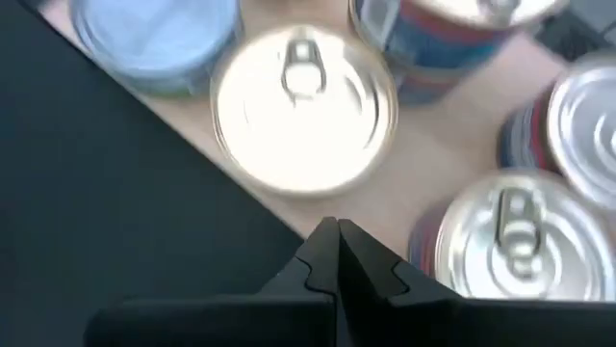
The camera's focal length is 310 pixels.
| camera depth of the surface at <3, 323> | 194 mm |
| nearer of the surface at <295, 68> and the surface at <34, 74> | The surface at <295, 68> |
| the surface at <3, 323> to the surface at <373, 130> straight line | 253 mm |
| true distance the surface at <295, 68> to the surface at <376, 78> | 39 mm |
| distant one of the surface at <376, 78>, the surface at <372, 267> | The surface at <376, 78> |
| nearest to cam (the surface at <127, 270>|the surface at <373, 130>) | The surface at <373, 130> |
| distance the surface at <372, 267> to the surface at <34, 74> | 289 mm |
